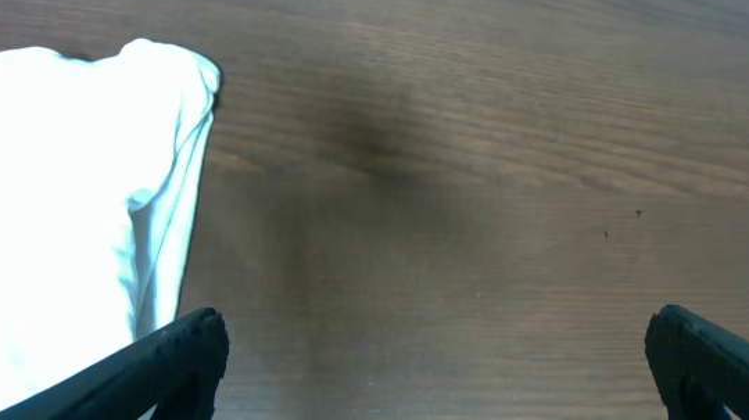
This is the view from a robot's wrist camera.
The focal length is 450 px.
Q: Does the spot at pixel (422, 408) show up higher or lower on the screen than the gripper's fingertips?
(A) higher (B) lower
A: B
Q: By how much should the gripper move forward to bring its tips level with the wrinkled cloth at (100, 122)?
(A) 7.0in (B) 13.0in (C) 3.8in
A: A
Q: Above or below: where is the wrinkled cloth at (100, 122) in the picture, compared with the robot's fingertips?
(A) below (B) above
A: B
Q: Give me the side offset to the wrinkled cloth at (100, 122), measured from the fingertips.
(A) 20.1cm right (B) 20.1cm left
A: B
